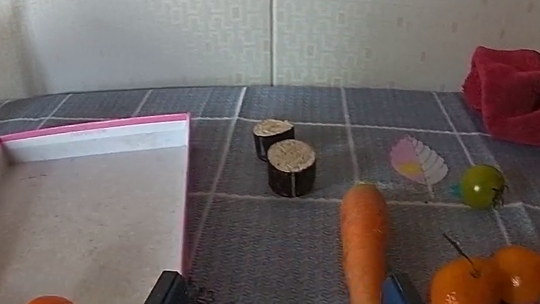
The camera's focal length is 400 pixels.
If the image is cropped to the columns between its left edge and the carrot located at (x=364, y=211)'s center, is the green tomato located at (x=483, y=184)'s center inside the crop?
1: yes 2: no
2: no
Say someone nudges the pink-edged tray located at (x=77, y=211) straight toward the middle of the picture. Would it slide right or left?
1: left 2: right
2: right
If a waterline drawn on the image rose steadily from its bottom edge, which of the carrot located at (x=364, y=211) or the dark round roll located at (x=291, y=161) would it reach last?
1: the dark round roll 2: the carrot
1: the dark round roll
